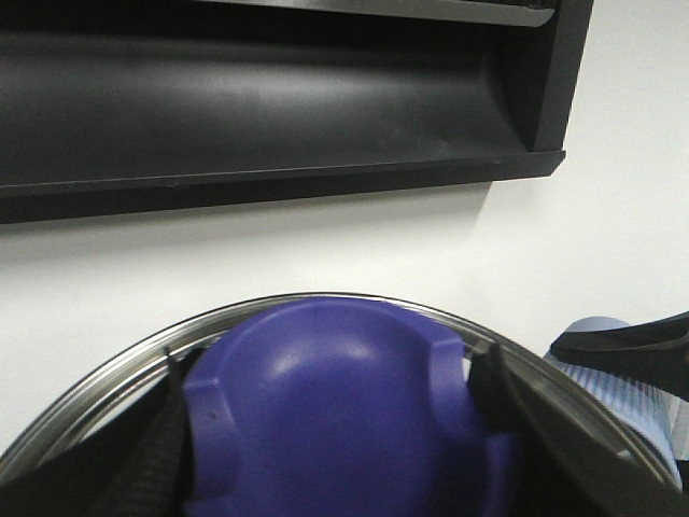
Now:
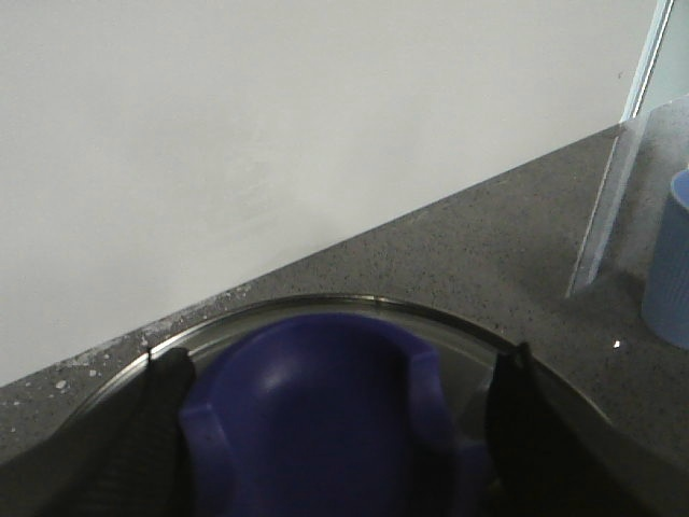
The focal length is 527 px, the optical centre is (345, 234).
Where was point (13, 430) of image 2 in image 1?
out of view
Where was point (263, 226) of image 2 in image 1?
hidden
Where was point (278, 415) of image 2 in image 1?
on the gripper
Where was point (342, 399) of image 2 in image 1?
moved
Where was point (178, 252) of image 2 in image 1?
hidden
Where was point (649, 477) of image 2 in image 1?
on the gripper
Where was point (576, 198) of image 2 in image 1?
hidden
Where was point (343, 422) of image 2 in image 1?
moved
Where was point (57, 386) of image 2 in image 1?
out of view
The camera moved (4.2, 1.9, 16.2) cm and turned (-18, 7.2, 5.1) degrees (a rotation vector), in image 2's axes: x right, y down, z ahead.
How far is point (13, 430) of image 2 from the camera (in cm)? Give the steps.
Same point in image 1: out of view, so can't triangulate
Depth ≈ 32.5 cm
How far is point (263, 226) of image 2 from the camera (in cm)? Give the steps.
Same point in image 1: hidden, so can't triangulate
Depth ≈ 41.7 cm
